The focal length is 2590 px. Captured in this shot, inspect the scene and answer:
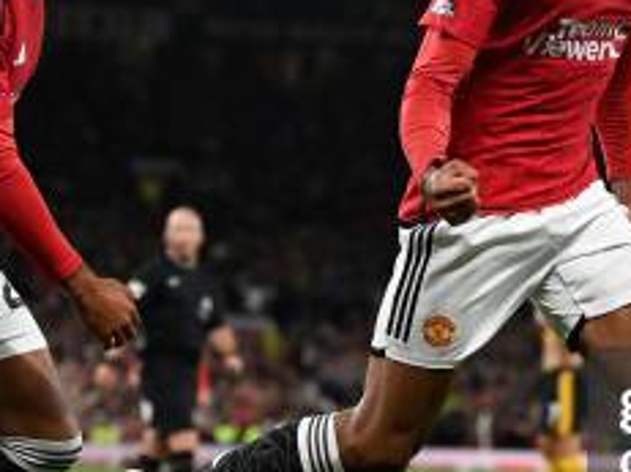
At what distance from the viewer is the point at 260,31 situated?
53739 mm

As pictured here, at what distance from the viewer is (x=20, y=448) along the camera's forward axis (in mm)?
7568

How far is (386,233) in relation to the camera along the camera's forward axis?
50.1 metres

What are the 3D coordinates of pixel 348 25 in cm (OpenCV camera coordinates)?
(68, -434, 5353)

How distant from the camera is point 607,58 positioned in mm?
7632

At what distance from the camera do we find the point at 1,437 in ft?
24.9

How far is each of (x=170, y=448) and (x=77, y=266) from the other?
37.5ft

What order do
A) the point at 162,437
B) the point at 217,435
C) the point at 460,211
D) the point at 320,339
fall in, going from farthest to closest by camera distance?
the point at 320,339, the point at 217,435, the point at 162,437, the point at 460,211

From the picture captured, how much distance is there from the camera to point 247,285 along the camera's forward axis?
1873 inches

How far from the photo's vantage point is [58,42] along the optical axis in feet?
172

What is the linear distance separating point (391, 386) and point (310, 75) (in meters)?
47.4

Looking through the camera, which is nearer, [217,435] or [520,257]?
[520,257]

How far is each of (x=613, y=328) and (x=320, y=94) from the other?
4670 centimetres

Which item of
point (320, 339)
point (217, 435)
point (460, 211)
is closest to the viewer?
point (460, 211)

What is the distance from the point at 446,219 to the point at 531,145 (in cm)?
73

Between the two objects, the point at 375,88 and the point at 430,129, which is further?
the point at 375,88

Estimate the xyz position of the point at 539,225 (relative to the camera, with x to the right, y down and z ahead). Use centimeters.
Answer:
(65, -3, 748)

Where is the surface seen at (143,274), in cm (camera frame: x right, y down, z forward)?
(-124, 28, 1884)

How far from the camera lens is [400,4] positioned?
51699 millimetres

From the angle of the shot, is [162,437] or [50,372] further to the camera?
[162,437]

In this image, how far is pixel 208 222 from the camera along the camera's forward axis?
165 feet

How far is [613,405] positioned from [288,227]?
4256 centimetres

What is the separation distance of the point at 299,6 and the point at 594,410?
104 ft
